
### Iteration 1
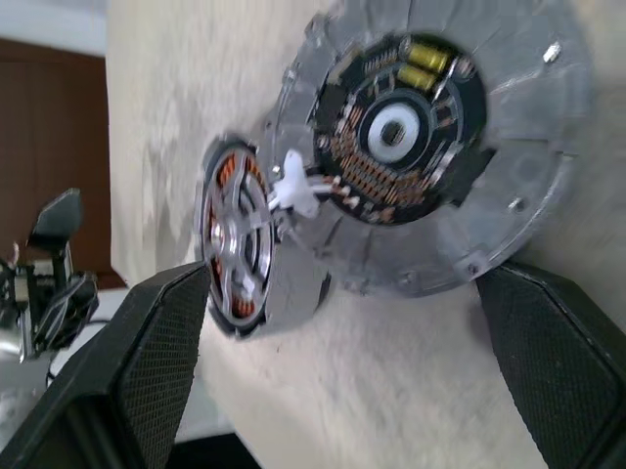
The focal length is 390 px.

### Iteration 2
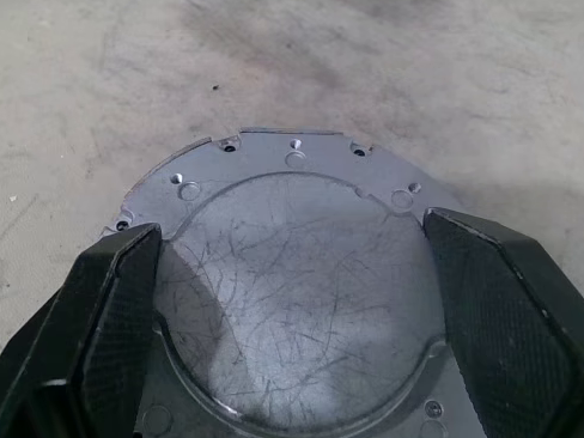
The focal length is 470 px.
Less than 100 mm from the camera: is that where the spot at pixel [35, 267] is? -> no
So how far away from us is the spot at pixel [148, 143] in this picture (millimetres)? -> about 159 mm
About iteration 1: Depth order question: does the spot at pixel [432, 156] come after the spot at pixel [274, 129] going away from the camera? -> no
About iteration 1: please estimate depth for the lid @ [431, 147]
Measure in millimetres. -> about 94 mm
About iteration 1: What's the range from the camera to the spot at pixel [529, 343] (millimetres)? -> about 74 mm
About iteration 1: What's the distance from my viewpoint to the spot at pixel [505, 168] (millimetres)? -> about 80 mm
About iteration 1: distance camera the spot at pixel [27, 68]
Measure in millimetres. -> about 907 mm
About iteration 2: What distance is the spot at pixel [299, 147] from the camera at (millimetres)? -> about 117 mm
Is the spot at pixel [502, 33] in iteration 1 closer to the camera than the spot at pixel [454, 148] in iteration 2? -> yes
